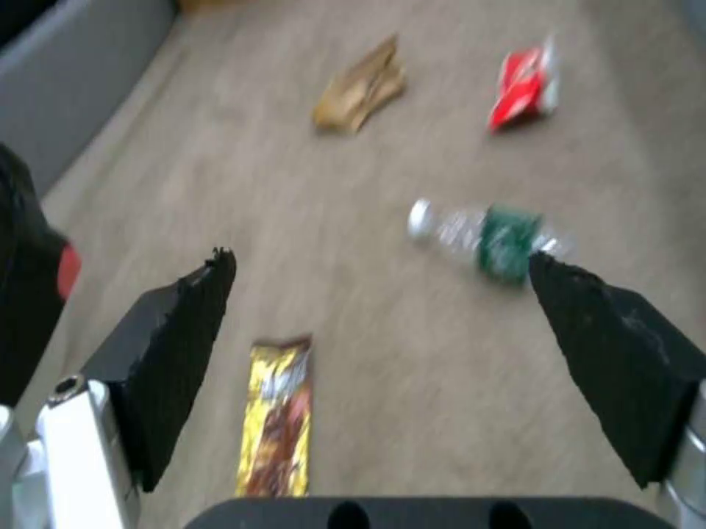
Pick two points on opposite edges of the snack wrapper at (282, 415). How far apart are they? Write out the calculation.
Physical span ≈ 7.6 cm
Edge pixels: (244, 413), (311, 417)
Span in pixels = √((311 − 244)² + (417 − 413)²) = 67 px
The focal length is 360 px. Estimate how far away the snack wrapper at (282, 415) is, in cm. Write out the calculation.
Distance from the camera = focal length × physical span / span in pixels = 360 × 7.6 / 67 = 40.8 cm
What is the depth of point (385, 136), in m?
0.59
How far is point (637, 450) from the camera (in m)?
0.08
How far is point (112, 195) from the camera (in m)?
0.69
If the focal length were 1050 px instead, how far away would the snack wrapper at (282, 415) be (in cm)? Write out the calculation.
Distance from the camera = focal length × physical span / span in pixels = 1050 × 7.6 / 67 = 119.1 cm
